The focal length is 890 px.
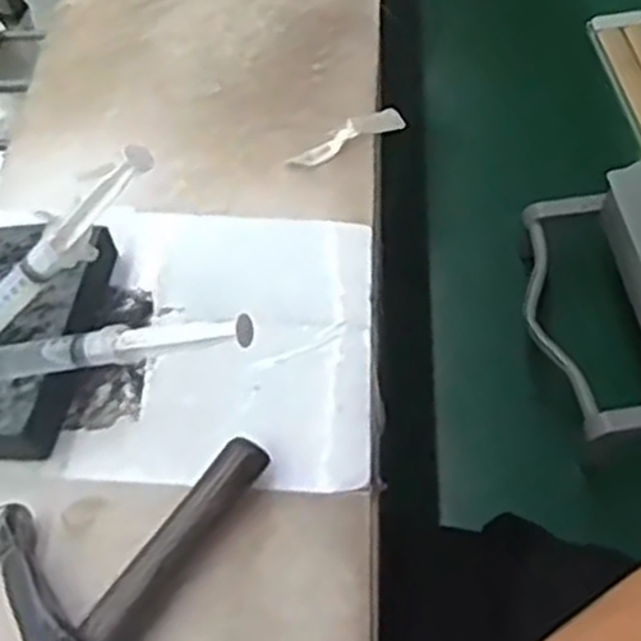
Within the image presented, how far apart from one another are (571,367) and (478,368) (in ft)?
0.460

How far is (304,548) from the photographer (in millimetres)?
460

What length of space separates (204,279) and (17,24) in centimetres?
38.5

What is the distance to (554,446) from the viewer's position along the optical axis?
1235mm

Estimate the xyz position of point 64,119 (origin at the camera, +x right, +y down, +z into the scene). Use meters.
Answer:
(-0.178, -0.144, 0.638)

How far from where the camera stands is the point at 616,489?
3.964ft

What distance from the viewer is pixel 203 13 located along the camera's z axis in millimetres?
693

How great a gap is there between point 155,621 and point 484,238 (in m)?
1.021

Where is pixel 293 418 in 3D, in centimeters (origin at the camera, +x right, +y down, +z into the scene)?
(-1.3, 5.0, 49.5)

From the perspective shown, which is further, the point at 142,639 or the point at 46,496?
the point at 46,496

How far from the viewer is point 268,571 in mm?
456

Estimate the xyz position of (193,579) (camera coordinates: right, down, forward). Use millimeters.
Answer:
(-58, 120, 457)

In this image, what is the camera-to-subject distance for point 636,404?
115.4 centimetres

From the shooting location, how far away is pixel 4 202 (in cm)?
61.0

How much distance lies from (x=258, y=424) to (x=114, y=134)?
0.820 ft

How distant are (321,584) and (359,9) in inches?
16.88

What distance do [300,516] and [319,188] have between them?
0.702 feet

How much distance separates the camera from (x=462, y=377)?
128.9 cm

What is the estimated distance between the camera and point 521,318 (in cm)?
131.4
